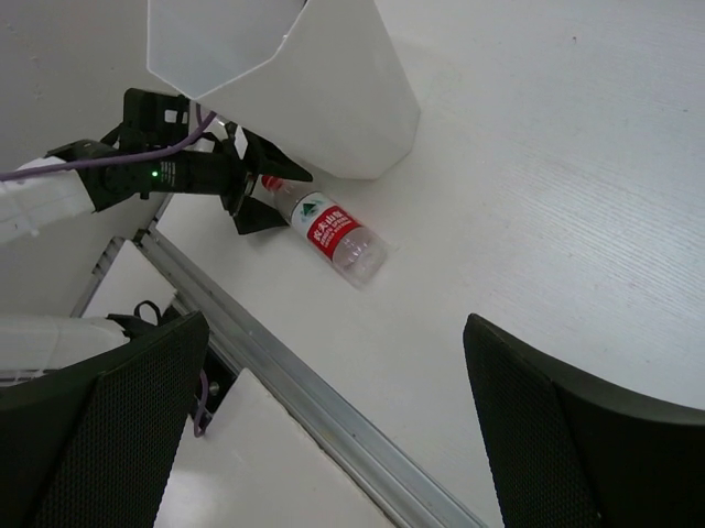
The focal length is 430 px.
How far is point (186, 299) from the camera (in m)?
0.744
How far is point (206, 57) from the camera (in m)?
0.469
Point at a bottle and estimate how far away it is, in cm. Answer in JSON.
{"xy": [356, 252], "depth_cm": 55.7}
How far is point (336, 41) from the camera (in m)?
0.369
